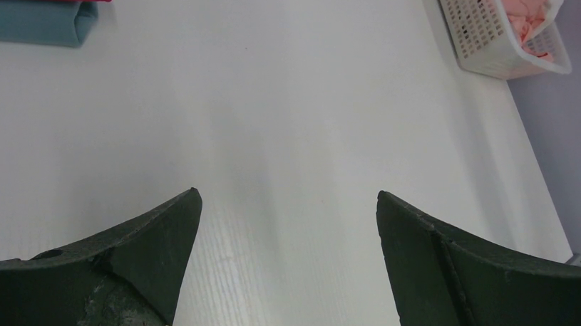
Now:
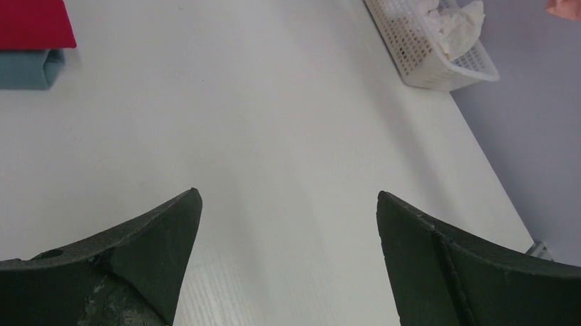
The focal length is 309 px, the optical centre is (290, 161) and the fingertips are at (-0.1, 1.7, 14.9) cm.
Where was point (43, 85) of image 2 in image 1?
[73, 41]
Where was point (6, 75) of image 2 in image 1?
[34, 29]
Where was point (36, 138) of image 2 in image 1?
[64, 103]
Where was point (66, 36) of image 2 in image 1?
out of view
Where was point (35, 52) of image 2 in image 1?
[65, 3]
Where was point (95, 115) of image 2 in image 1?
[129, 81]
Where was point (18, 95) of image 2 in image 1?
[46, 51]
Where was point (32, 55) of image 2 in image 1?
[62, 7]
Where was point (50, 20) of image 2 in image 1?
out of view
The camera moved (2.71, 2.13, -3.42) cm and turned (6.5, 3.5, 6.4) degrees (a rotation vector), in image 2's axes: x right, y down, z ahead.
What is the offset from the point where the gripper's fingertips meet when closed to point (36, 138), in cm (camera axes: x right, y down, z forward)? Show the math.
Same point in image 1: (64, 103)
Lens distortion: small
Corrected for the turn = (64, 103) rotated by (-6.5, -3.5, -6.4) degrees = (33, 164)
Parallax in y = 164 − 138 = 26 px
Pixels from centre = 164 − 161 = 3 px
Depth = (focal length × move down − pixels from centre × move ahead) / parallax = (309 × 2.13 − 3 × (-3.42)) / 26 = (658.17 − (-10.26)) / 26 = 668.43 / 26 = 25.7 cm
Right of the camera ≈ -21.5 cm
Down from the camera ≈ -2.0 cm
From the fingertips = (right, down, depth) − fingertips = (-21.5, -2.0, 25.7) − (-0.1, 1.7, 14.9) = (-21.4, -3.7, 10.8) cm
Between the fingers? no
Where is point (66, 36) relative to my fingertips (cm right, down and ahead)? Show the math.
Same point in image 1: out of view, so can't triangulate
Estimated depth ≈ 25.8 cm
Right of the camera ≈ -18.9 cm
Down from the camera ≈ -10.6 cm
From the fingertips = (right, down, depth) − fingertips = (-18.9, -10.6, 25.8) − (-0.1, 1.7, 14.9) = (-18.8, -12.3, 10.9) cm
Between the fingers? no
